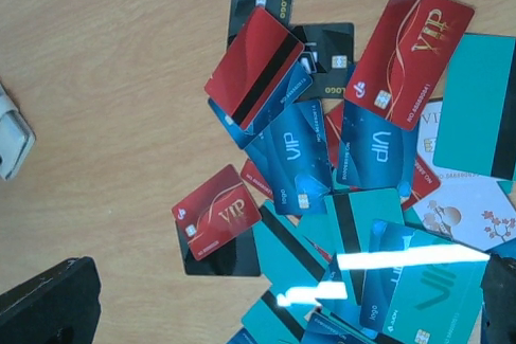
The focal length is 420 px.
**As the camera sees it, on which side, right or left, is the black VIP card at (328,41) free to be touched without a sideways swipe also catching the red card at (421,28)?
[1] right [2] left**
[2] left

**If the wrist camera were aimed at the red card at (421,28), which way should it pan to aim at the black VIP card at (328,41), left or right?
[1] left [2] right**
[1] left

